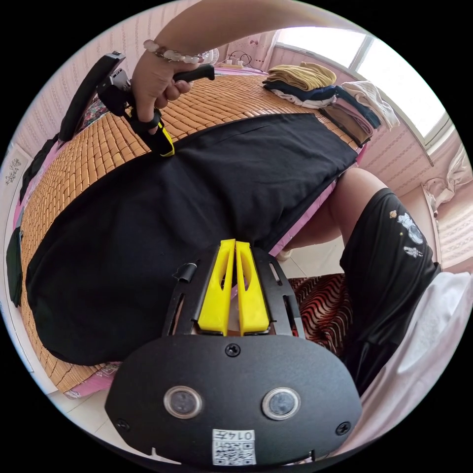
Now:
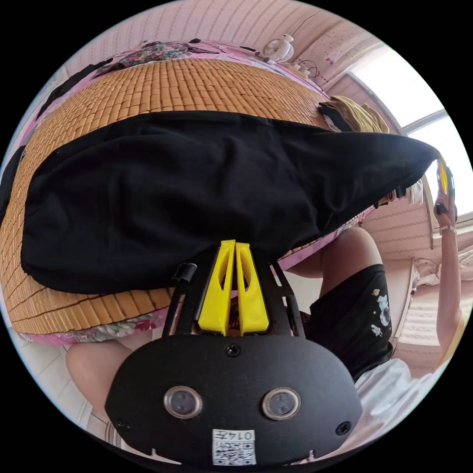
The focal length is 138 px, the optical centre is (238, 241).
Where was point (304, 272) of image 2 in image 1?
[321, 236]
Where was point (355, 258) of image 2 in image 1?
[359, 194]
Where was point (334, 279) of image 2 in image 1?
[349, 225]
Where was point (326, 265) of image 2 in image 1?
[337, 217]
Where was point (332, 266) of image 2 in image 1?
[342, 213]
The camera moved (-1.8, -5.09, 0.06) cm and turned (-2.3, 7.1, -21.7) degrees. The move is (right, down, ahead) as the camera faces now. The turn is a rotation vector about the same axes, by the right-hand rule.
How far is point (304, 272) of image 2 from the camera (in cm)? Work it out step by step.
Same point in image 1: (321, 236)
Lens distortion: too large to triangulate
Depth ≈ 45.6 cm
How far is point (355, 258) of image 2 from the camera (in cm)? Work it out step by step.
Same point in image 1: (359, 194)
Lens distortion: too large to triangulate
Depth ≈ 25.4 cm
